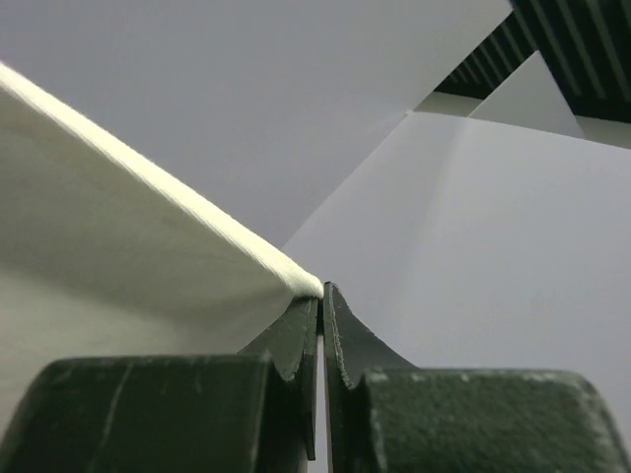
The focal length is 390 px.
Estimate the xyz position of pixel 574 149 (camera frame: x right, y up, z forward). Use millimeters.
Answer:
(291, 108, 444)

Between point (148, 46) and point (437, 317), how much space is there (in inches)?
21.14

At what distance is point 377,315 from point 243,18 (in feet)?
1.554

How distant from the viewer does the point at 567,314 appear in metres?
0.357

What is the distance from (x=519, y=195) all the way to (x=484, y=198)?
0.042 m

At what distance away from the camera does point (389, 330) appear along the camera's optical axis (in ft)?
1.559

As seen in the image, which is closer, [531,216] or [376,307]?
[531,216]

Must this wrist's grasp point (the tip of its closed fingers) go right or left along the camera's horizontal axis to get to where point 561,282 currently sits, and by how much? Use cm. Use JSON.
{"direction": "right", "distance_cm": 23.4}

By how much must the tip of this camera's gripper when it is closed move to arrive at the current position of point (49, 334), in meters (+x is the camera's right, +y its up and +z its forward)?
(-0.108, -0.019, 0.004)

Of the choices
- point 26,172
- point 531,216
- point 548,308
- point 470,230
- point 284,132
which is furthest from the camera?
point 284,132

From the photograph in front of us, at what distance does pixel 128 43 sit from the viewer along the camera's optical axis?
21.17 inches

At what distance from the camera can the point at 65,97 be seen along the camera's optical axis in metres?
0.535

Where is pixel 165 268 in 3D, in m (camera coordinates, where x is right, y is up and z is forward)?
(-0.060, -0.010, 0.147)

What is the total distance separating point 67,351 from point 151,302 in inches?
1.64

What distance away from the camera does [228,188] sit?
66.5 cm

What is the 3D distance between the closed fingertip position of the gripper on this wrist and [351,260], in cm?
45.2

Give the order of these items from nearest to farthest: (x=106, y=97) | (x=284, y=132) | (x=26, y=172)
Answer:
(x=26, y=172)
(x=106, y=97)
(x=284, y=132)

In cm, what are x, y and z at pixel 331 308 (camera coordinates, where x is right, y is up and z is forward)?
(0.2, -1.9, 11.1)

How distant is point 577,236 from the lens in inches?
15.32

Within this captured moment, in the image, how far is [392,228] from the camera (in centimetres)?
57.6

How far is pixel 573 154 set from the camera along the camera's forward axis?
44.2cm

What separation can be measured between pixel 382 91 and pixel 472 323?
1.485 feet

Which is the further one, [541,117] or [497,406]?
[541,117]

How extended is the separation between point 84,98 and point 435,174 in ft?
1.698

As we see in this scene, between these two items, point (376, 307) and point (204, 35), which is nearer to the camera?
point (376, 307)

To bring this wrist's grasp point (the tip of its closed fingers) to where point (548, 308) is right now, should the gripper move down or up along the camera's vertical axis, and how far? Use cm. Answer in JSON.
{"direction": "down", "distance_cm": 4.6}

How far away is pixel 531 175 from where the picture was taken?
46.3 cm
